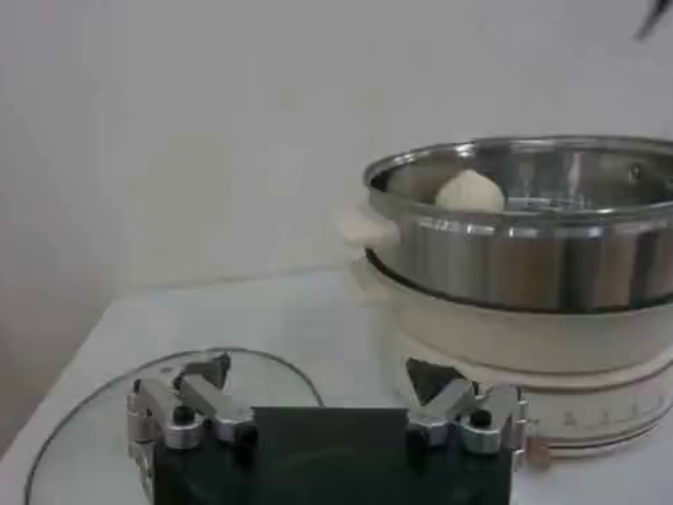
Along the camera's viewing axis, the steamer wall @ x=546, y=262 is 12.3 inches out.
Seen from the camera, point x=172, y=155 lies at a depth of 26.7 inches.
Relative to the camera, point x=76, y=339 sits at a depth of 31.0 inches.
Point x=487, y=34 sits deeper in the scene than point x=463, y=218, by 13.1 inches.
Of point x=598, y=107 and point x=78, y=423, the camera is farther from point x=598, y=107.
